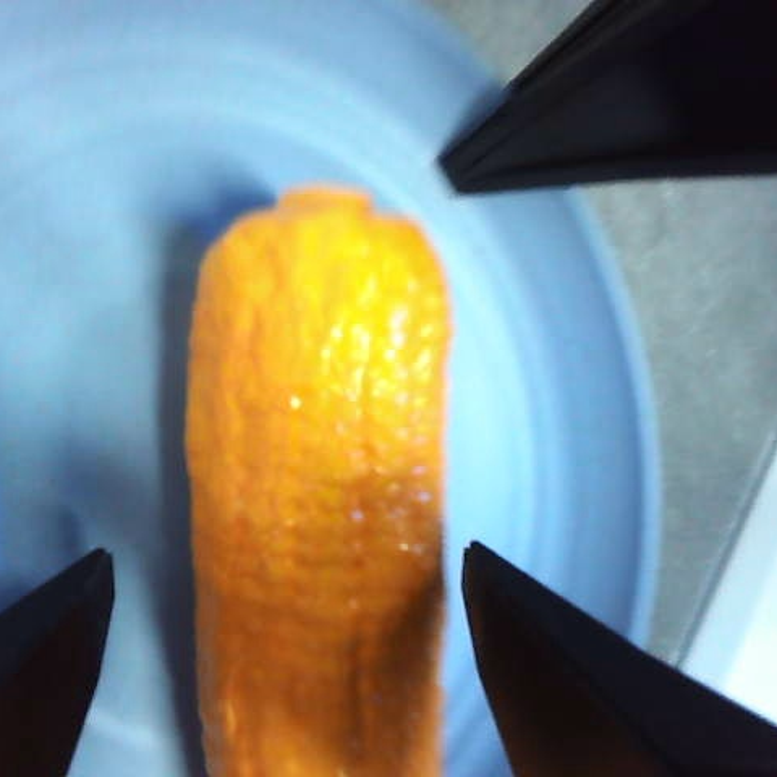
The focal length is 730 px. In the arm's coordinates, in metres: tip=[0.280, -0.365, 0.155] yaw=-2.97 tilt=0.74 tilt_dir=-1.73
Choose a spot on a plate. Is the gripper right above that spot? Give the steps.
Plate: at (4, 178)
Spot straight below the gripper: (296, 566)
Gap right in the picture ≈ -0.054 m
Gap up in the picture ≈ 0.067 m
Picture right, in the arm's axes = (cos(yaw), sin(yaw)) = (cos(-2.97), sin(-2.97)) = (-0.985, -0.171)
Picture up, in the arm's axes = (-sin(yaw), cos(yaw)) = (0.171, -0.985)
Move = gap right · picture right + gap up · picture up = -0.054 · (-0.985, -0.171) + 0.067 · (0.171, -0.985) = (0.065, -0.057) m
Goal = tip + move = (0.280, -0.365) + (0.065, -0.057) = (0.345, -0.422) m
Length of the move = √(0.065² + (-0.057)²) = 0.086 m
Lined up (within 0.02 m)? 0.086 ≥ 0.02, so no
